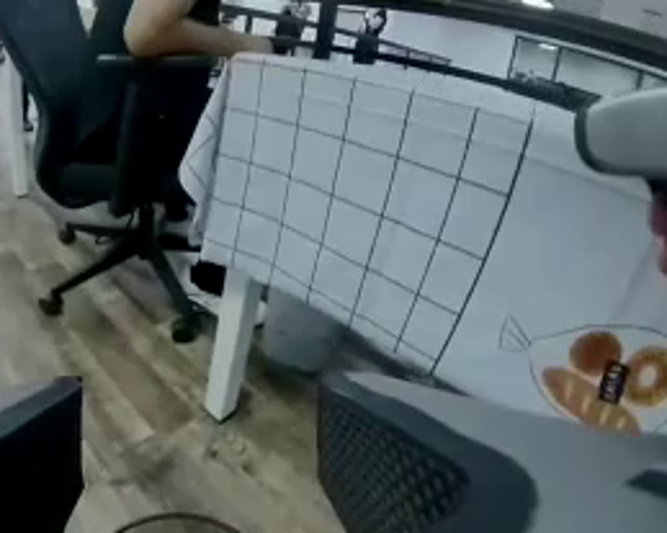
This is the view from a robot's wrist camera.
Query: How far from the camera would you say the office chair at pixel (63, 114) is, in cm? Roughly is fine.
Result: 69 cm.
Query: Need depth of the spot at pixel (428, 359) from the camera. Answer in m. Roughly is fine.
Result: 0.48 m.
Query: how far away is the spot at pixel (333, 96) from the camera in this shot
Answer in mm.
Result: 427 mm.
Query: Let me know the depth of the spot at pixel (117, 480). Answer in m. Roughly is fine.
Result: 0.64 m.
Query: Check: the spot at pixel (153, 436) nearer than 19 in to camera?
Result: Nope.
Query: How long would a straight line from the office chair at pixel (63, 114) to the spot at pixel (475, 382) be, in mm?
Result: 924 mm.
